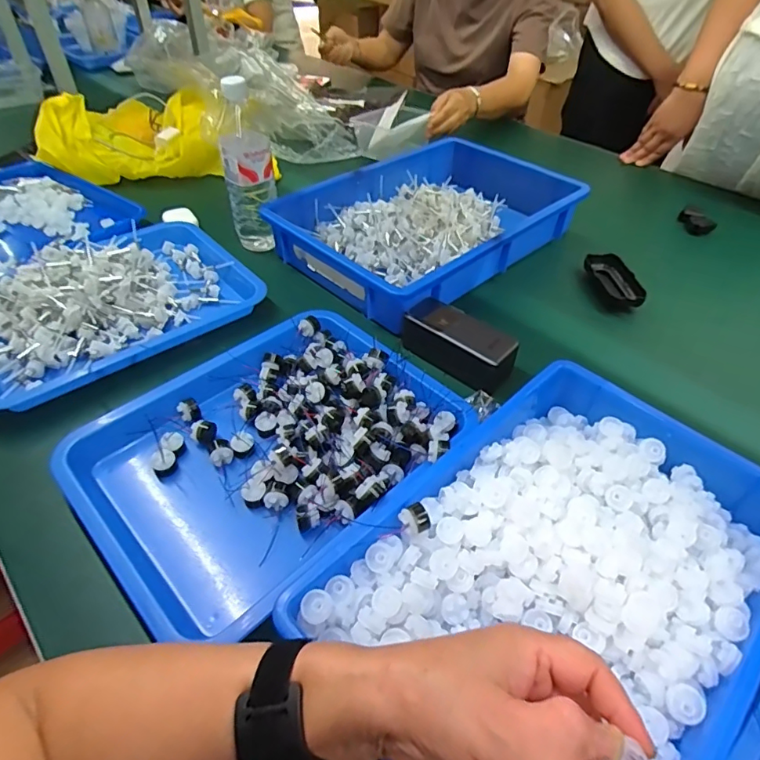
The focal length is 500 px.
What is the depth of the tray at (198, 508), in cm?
47.7
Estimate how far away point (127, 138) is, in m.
0.89
